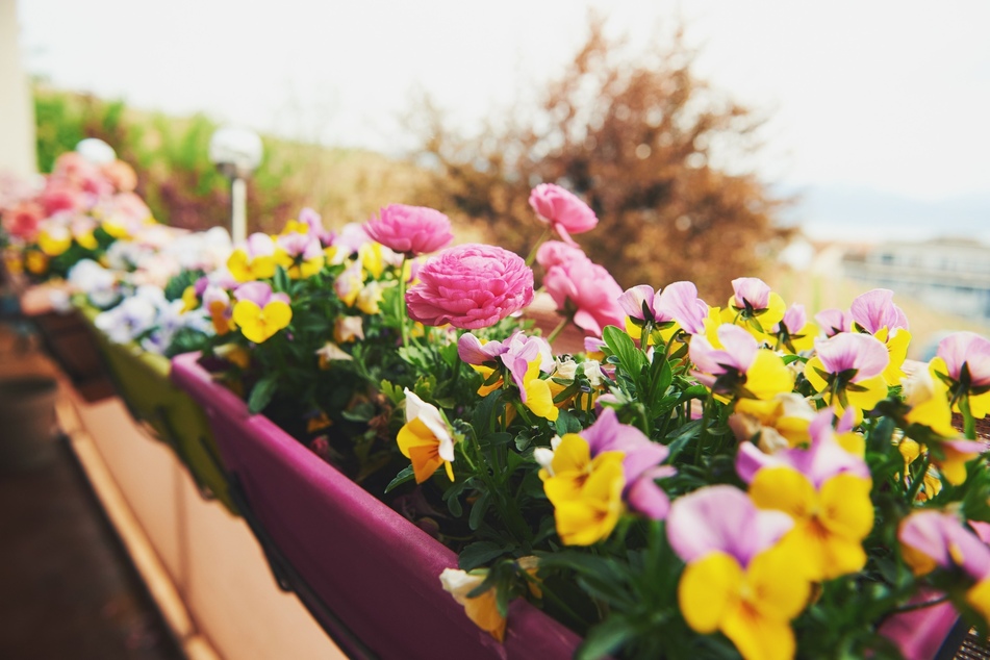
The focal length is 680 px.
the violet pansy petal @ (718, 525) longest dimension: 0.041 meters.
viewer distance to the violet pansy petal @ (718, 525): 0.240 meters.
